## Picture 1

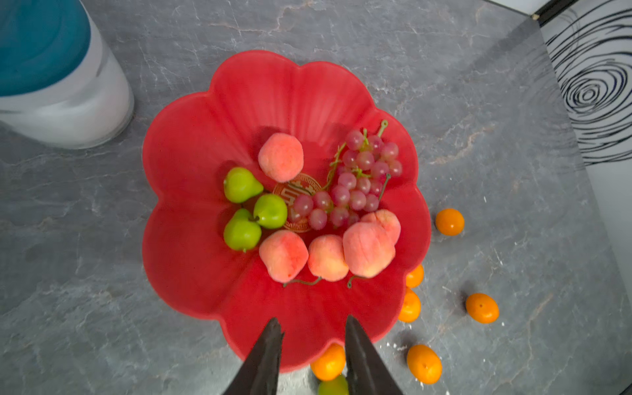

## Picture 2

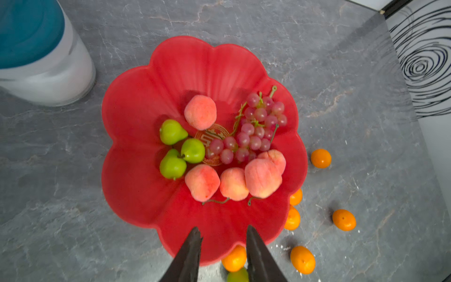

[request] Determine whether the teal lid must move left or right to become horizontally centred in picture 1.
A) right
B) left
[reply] A
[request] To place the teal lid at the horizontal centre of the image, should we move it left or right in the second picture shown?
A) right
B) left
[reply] A
